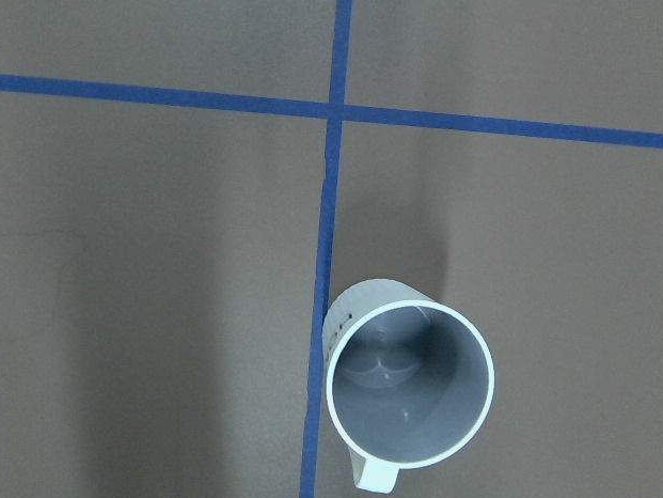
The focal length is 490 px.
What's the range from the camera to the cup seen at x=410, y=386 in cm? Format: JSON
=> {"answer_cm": 31.7}
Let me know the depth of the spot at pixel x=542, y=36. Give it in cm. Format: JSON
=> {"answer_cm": 32.1}
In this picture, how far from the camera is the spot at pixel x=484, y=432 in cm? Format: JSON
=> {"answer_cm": 34.9}
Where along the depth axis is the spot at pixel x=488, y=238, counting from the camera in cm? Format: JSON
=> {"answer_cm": 33.4}
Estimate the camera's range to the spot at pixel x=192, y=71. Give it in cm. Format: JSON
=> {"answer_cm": 30.9}
